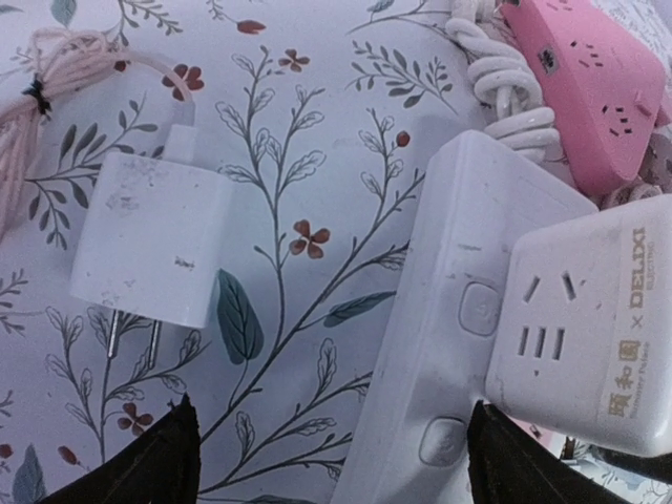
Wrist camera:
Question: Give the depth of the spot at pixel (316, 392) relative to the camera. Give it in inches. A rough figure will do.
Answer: ~4 inches

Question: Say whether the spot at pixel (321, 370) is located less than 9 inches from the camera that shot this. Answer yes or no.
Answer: yes

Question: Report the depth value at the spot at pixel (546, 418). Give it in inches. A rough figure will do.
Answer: ~3 inches

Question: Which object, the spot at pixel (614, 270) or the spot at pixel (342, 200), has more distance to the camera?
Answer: the spot at pixel (342, 200)

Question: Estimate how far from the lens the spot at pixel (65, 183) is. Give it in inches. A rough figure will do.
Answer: ~4 inches

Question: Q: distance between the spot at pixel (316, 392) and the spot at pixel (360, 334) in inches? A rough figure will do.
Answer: ~1 inch

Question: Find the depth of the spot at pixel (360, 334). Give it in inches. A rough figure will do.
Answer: ~5 inches

